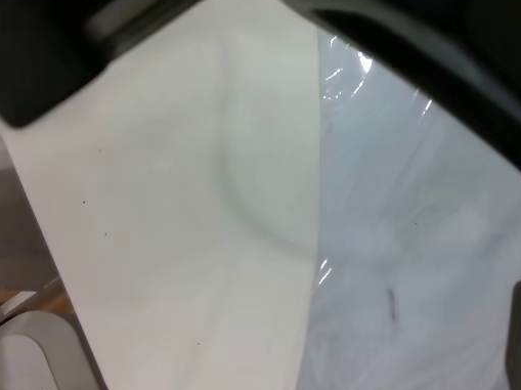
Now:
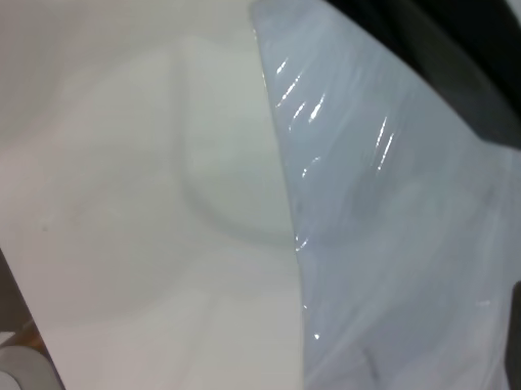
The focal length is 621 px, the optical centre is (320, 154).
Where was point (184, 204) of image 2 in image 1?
[235, 186]
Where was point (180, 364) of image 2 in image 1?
[226, 356]
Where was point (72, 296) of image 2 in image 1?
[112, 275]
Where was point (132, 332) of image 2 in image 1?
[175, 318]
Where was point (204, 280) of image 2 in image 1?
[254, 269]
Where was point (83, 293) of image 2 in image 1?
[124, 273]
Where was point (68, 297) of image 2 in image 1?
[108, 276]
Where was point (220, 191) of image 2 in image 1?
[275, 175]
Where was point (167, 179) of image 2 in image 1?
[218, 158]
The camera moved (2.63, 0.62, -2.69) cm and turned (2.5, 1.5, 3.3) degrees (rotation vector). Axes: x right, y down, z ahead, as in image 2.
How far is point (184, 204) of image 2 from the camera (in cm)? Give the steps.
Match in image 1: (235, 186)
Lens distortion: small
Corrected for the turn = (235, 186) rotated by (-2.5, -1.5, -3.3) degrees = (221, 219)
Shift in x = 221 - 184 = 37 px
Pixels from centre = 221 - 320 = -99 px
Depth = (focal length * move right - pixels from centre * move ahead) / shift = (621 * 2.63 - (-99) * (-2.69)) / 37 = (1633.23 - 266.31) / 37 = 1366.92 / 37 = 36.9 cm
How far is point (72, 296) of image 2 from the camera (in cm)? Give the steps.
Match in image 1: (112, 275)
Lens distortion: small
Corrected for the turn = (112, 275) rotated by (-2.5, -1.5, -3.3) degrees = (100, 317)
Shift in x = 100 - 72 = 28 px
Pixels from centre = 100 - 320 = -220 px
Depth = (focal length * move right - pixels from centre * move ahead) / shift = (621 * 2.63 - (-220) * (-2.69)) / 28 = (1633.23 - 591.8) / 28 = 1041.43 / 28 = 37.2 cm
